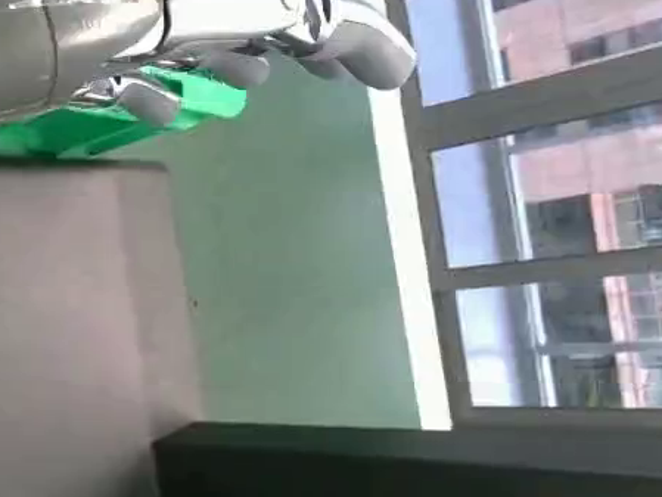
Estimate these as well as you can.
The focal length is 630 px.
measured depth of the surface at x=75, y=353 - 26.6 cm.
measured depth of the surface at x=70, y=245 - 27.2 cm.
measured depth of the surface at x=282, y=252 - 46.2 cm.
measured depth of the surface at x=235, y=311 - 39.3 cm.
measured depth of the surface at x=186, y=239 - 35.6 cm.
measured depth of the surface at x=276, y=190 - 47.2 cm.
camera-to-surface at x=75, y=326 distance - 26.8 cm.
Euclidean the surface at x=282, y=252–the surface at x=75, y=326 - 21.1 cm.
